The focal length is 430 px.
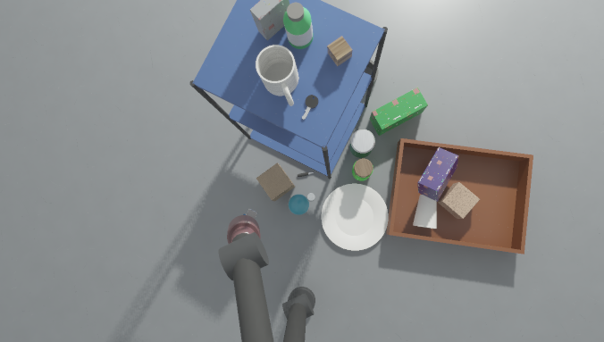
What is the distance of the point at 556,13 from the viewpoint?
1.42 m

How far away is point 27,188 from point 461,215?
143.6 cm

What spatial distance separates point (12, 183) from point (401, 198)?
1320mm

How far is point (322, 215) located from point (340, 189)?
0.10 meters

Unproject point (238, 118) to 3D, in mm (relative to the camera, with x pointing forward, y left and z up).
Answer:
(1156, 169, 140)

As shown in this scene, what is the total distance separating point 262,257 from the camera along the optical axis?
30.39 inches

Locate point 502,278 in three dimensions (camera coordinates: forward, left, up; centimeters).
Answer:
(134.1, -62.7, -33.4)

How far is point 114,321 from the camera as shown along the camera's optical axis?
4.669ft

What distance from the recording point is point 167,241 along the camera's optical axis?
143.9 cm

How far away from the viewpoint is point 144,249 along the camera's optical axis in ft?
4.73

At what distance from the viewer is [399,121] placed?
135.3cm

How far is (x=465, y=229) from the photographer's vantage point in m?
1.36

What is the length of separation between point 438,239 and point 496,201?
0.801ft

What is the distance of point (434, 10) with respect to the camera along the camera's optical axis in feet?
4.77

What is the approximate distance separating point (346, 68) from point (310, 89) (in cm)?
8.2

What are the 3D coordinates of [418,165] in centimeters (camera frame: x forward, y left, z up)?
(139.7, -37.8, 1.8)

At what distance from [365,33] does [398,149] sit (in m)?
0.58

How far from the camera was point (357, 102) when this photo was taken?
113.5 centimetres
